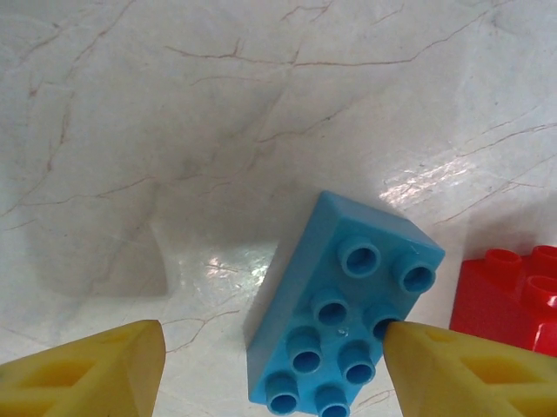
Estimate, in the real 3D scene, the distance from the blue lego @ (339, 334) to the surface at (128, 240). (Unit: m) Approximately 0.066 m.
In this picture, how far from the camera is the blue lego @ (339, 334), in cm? Looks like 9.4 cm.
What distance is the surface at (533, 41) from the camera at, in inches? It's about 3.5 in away.
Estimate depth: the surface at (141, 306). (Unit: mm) Maybe 107 mm.
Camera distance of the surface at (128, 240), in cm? 9.8 cm or so.
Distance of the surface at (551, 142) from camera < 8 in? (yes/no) Yes.
